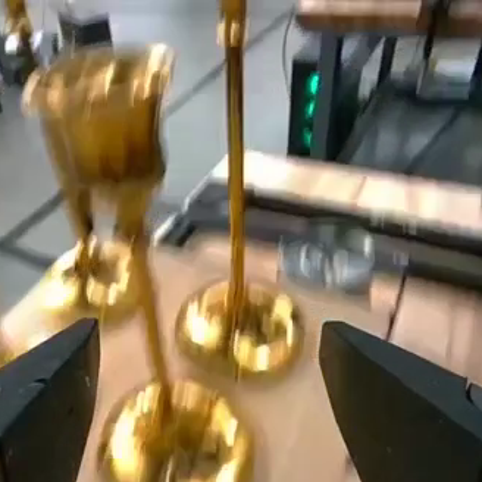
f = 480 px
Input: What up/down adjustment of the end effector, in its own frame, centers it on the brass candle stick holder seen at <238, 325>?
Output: 57 mm down
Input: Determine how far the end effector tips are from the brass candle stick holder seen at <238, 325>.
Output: 141 mm
